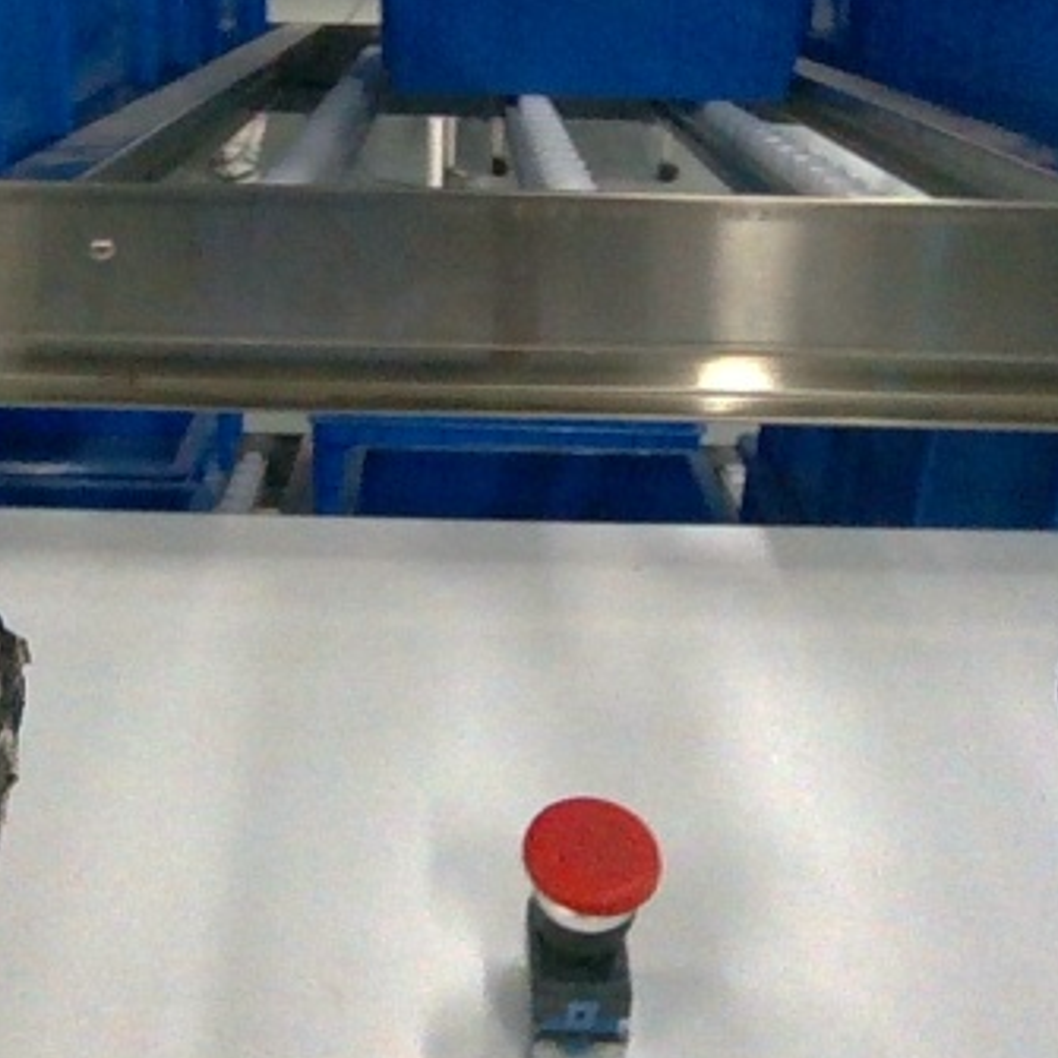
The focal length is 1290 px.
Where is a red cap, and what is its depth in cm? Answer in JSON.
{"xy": [589, 854], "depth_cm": 35.1}
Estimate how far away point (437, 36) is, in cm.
99.0
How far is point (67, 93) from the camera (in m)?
0.641
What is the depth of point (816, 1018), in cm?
38.5
